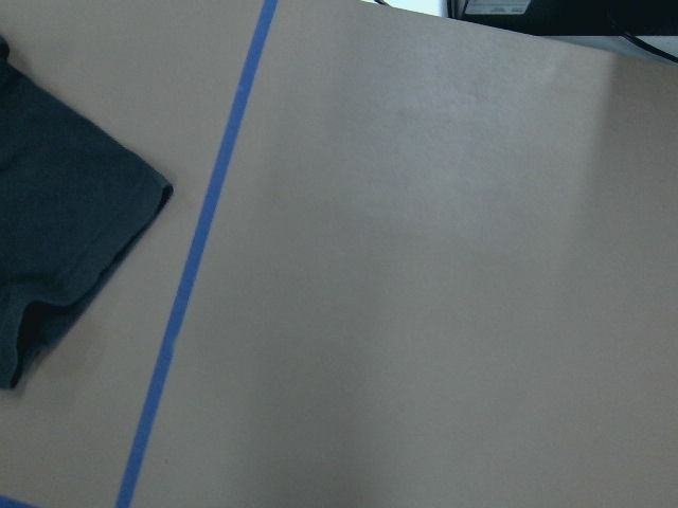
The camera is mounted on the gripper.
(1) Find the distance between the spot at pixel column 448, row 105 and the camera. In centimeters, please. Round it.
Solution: Looks like 35 cm.
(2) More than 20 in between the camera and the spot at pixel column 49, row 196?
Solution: nope
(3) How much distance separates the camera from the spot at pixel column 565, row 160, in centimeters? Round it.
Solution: It's about 34 cm away.
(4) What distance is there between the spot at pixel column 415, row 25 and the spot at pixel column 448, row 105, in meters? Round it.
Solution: Around 0.06 m, point to point.
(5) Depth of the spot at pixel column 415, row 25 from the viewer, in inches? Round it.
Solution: It's about 14 in away.
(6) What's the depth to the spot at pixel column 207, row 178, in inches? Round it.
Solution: Roughly 14 in.
